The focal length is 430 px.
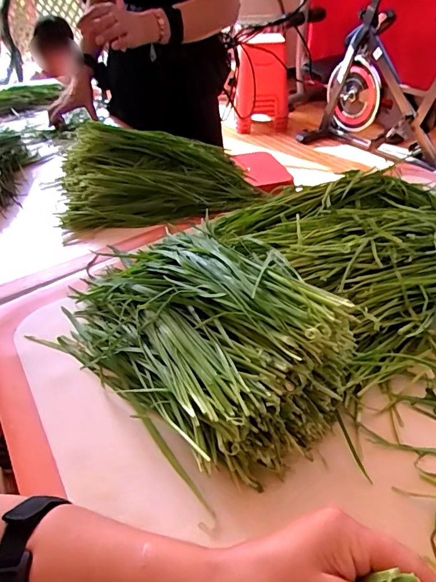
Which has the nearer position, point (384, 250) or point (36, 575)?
point (36, 575)

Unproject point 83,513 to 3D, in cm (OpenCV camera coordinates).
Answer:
(-9.4, 15.5, 30.0)

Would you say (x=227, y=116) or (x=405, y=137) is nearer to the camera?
(x=405, y=137)

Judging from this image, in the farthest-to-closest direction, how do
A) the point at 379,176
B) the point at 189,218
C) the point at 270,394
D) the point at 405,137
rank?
1. the point at 405,137
2. the point at 189,218
3. the point at 379,176
4. the point at 270,394

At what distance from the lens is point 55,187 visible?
798mm

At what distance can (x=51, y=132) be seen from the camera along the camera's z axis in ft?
3.280

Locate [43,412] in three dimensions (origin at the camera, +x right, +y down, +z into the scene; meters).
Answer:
(-0.173, 0.121, 0.429)

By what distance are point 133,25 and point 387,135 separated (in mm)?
2016

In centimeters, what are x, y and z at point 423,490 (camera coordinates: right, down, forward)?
(16.6, 16.1, 34.8)

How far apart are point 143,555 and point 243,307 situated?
0.199 m

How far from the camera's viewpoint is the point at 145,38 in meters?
0.756

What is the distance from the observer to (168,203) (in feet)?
2.292

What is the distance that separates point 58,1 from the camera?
6.055ft

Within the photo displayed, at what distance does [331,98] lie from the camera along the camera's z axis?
264.8 centimetres

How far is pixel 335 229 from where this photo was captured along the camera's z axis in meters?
0.531

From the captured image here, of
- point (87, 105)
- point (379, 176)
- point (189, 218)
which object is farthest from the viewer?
point (87, 105)

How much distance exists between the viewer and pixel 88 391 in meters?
0.443

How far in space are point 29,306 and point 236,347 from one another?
31.0 cm

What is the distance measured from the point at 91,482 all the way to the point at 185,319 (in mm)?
165

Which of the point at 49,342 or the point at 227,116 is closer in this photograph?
the point at 49,342

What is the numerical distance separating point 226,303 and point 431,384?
0.223m

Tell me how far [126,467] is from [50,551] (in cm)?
11.0

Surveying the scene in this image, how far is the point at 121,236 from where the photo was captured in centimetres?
66.7
